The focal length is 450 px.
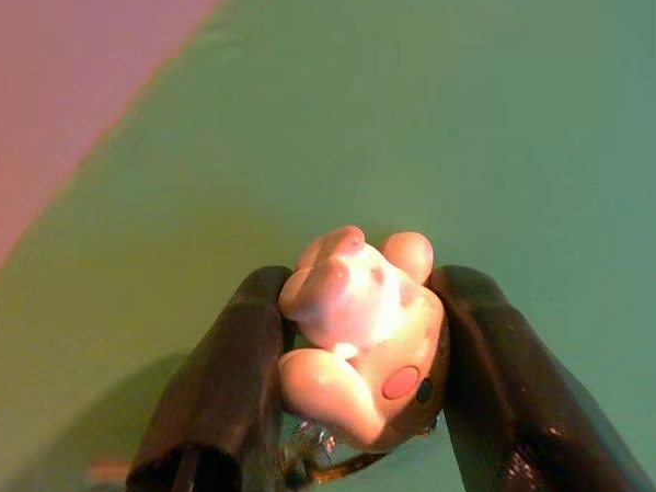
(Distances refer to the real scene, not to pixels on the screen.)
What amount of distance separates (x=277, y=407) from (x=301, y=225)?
0.156 ft

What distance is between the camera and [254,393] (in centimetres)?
6.2

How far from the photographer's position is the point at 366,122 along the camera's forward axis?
0.099 meters

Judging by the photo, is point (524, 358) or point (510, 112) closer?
point (524, 358)

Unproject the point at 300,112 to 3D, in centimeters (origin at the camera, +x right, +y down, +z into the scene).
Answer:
(-0.6, -3.0, 10.1)

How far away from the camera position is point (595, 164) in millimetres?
95

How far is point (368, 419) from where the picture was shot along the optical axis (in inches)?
2.92

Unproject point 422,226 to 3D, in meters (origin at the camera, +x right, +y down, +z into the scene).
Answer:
(0.021, -0.004, 0.101)

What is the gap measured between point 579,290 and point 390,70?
0.065 m

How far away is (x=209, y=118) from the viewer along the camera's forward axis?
0.347 feet

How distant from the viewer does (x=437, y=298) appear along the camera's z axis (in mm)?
87

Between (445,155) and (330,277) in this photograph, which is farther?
(445,155)

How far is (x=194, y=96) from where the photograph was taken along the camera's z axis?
0.345ft

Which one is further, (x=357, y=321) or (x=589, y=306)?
(x=589, y=306)

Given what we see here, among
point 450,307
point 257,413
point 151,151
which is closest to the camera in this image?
point 257,413

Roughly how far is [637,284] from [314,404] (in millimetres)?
79

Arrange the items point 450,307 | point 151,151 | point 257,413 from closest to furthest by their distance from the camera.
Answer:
point 257,413
point 450,307
point 151,151

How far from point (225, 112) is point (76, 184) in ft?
0.161

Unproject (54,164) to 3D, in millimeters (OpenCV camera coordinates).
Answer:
(-75, -22, 121)

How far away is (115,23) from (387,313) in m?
0.093

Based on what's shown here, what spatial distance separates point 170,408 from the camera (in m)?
0.062

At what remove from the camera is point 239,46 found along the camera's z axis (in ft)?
0.327
